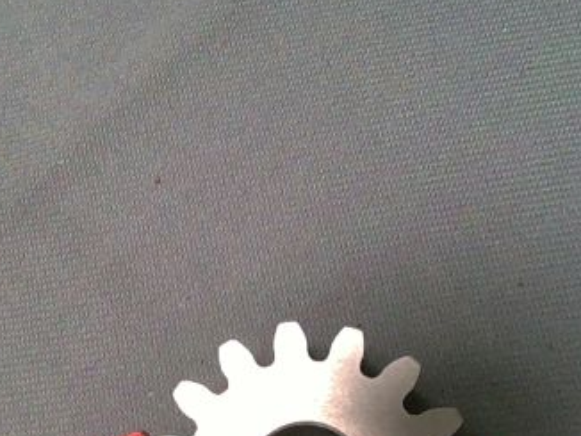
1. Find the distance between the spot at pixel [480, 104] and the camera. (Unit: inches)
4.7in
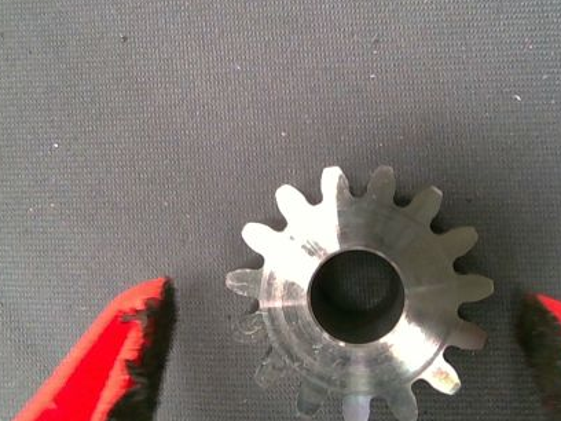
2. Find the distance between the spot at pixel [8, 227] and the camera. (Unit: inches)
4.6in
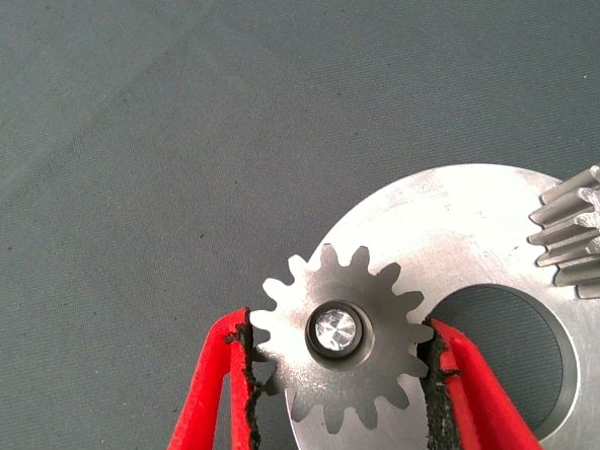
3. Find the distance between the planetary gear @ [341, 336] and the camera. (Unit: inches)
3.4in
